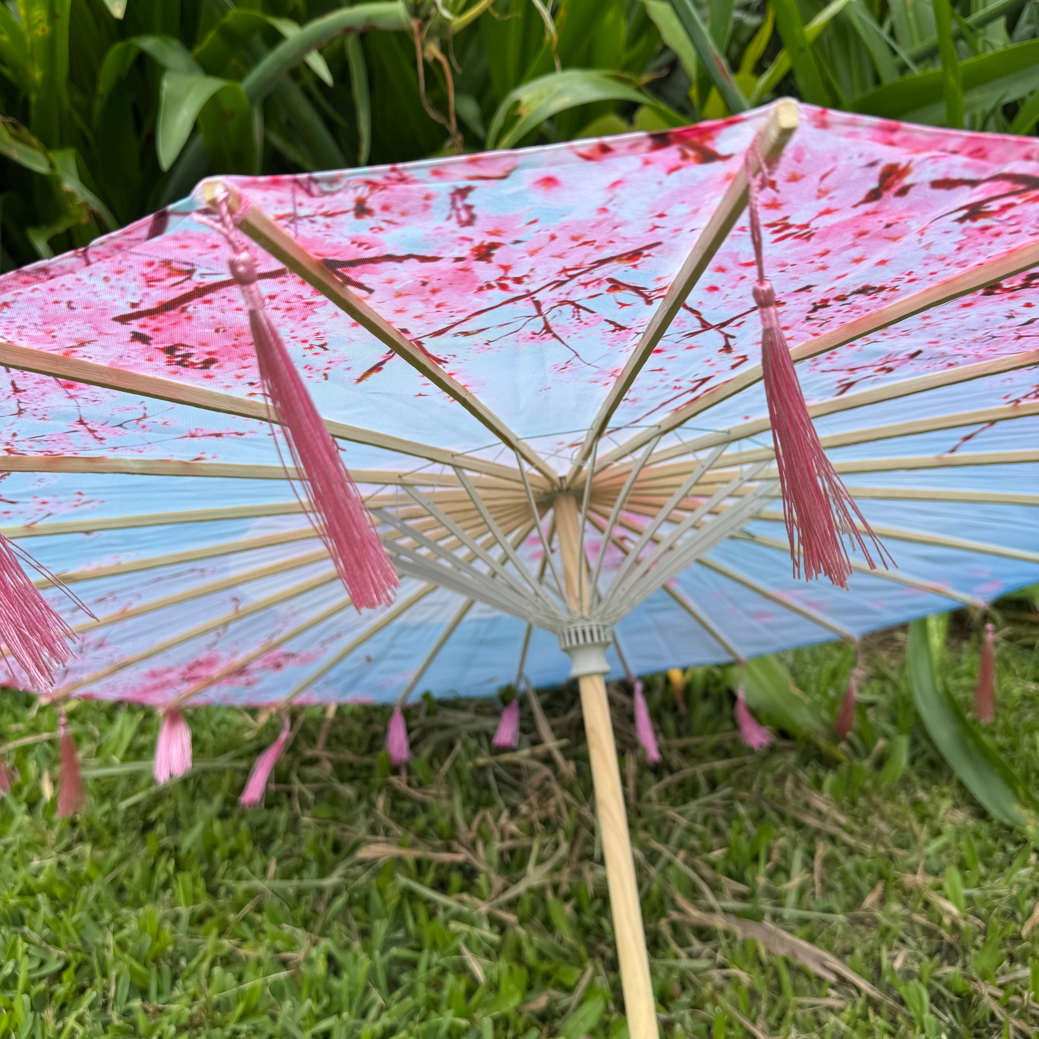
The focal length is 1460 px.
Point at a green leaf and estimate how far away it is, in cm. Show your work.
Position in the image: (556, 102)
Endpoints: (492, 120), (627, 83)
Span in pixels = sqrt((627 - 492)^2 + (120 - 83)^2) = 140 px
Real span: about 10.3 cm
Depth = focal length * real span / span in pixels = 1460 * 10.3 / 140 = 107.4 cm
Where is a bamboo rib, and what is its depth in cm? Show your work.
Position in the image: (691, 269)
Endpoints: (566, 481), (791, 101)
Span in pixels = sqrt((791 - 566)^2 + (481 - 101)^2) = 442 px
Real span: about 16.6 cm
Depth = focal length * real span / span in pixels = 1460 * 16.6 / 442 = 54.8 cm
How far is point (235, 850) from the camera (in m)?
1.10
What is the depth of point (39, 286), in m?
0.56
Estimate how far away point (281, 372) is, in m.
0.54
